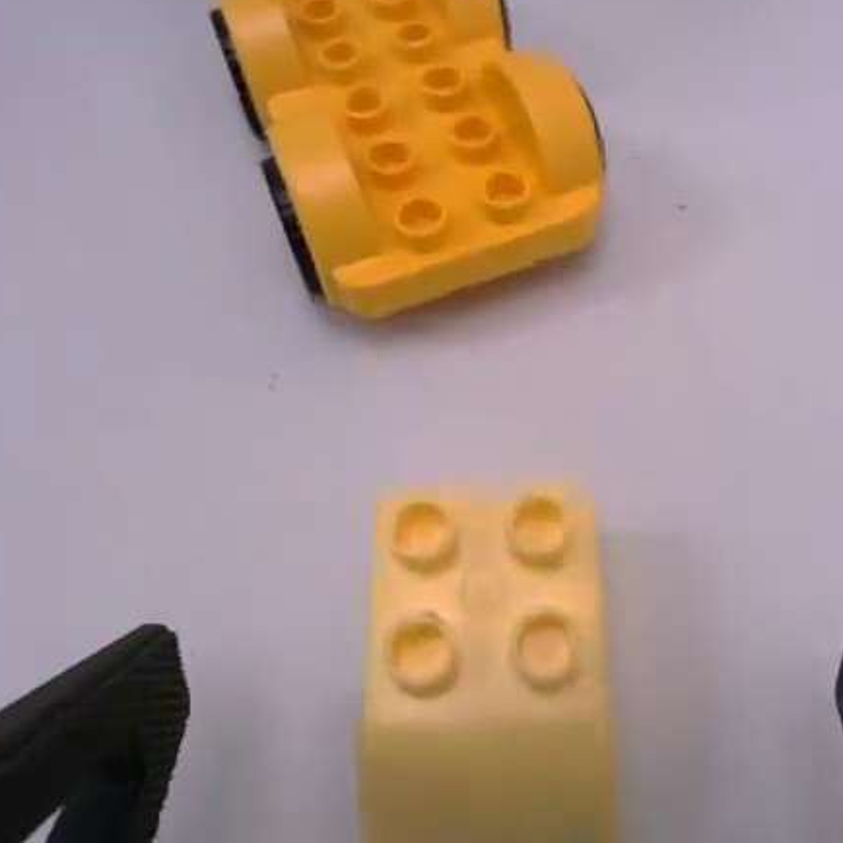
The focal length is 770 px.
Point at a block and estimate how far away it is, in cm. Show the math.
Location: (486, 731)
Edges: (366, 669), (605, 665)
Size in the image = √((605 − 366)² + (669 − 665)²) = 239 px
Physical size ≈ 2.9 cm
Distance = focal length × physical size / size in the image = 770 × 2.9 / 239 = 9.3 cm
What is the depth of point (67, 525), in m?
0.13
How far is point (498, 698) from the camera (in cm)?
9.1
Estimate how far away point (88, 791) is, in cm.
8.1
